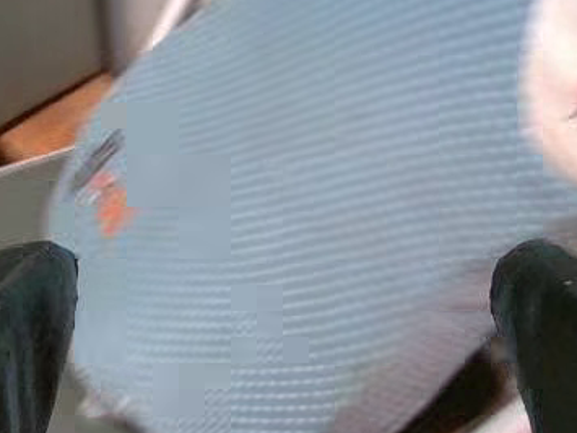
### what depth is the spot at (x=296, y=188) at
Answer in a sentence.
Relative to the camera, the spot at (x=296, y=188) sits at a depth of 13.2 inches.

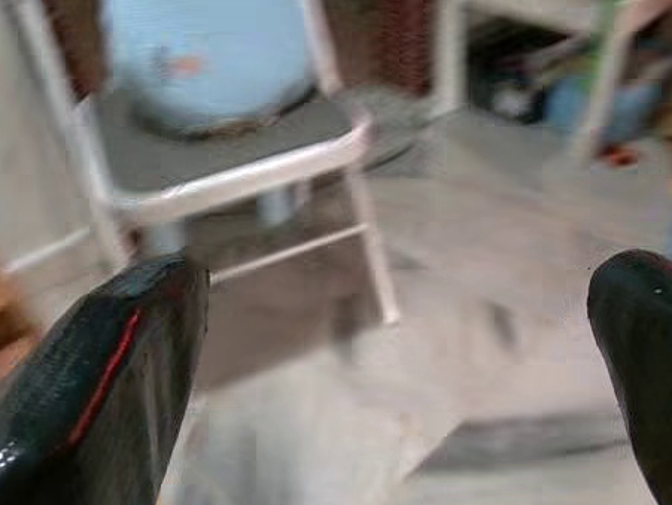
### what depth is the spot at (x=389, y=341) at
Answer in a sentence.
Relative to the camera, the spot at (x=389, y=341) sits at a depth of 43.2 inches.

